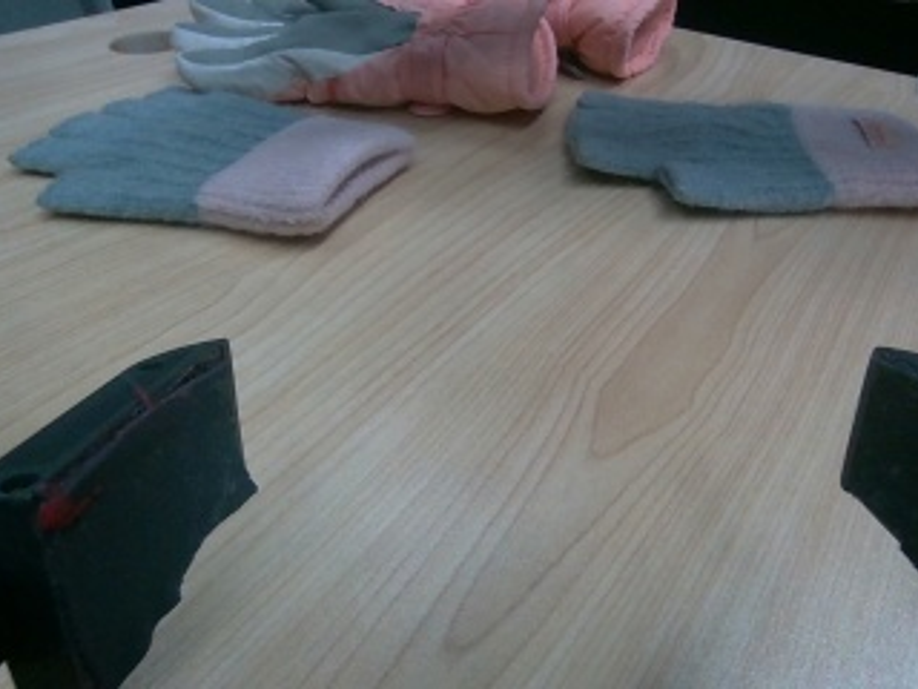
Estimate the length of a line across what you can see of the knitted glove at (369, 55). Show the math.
Actual size ≈ 18.9 cm
Endpoints: (179, 55), (555, 55)
Size in the image = 555 - 179 = 376 px
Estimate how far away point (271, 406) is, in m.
0.168
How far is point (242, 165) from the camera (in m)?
0.239
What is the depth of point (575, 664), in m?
0.120
